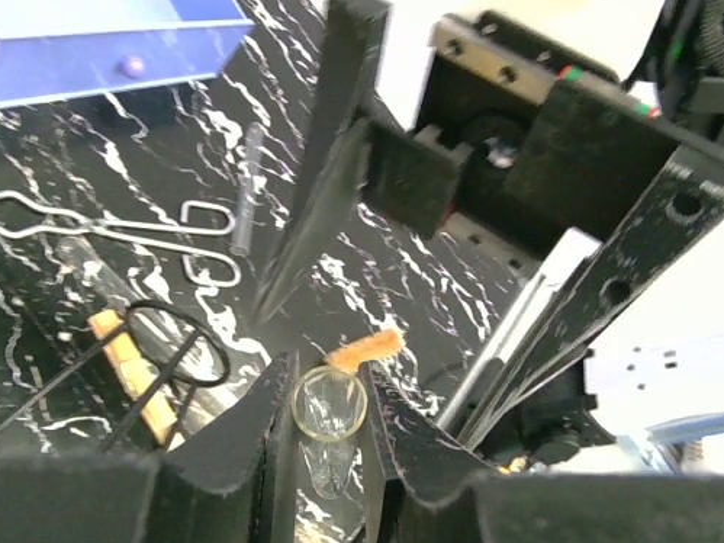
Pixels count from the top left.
How far does the camera sit from the point at 372,240? Measure in centimetres. 60.9
I need to know if the point at 433,536 is closer than 12 cm to the camera. Reply YES or NO. YES
The point at 492,408 vs the point at 312,67, which is nearer the lens? point at 492,408
